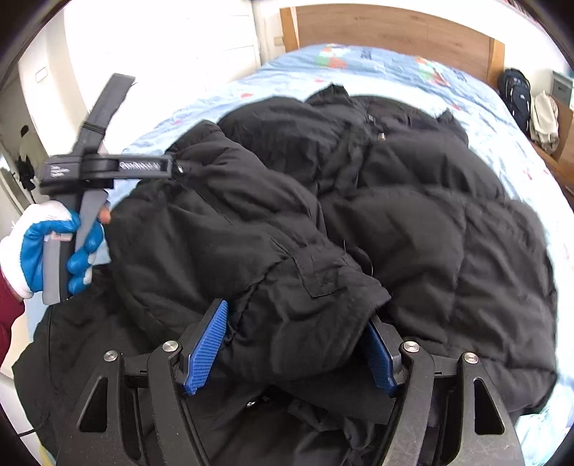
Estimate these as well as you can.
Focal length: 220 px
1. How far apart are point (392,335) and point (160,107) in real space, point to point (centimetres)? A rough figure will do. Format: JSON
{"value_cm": 126}
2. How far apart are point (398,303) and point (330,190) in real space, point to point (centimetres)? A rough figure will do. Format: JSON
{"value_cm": 14}
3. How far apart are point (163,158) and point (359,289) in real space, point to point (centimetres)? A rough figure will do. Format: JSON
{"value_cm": 18}
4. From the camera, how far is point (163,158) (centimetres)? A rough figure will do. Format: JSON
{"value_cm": 16}
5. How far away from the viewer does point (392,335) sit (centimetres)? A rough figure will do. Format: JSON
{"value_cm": 8}
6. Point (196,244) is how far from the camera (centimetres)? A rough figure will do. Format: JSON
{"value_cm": 13}
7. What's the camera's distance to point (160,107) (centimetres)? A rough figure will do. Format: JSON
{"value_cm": 82}
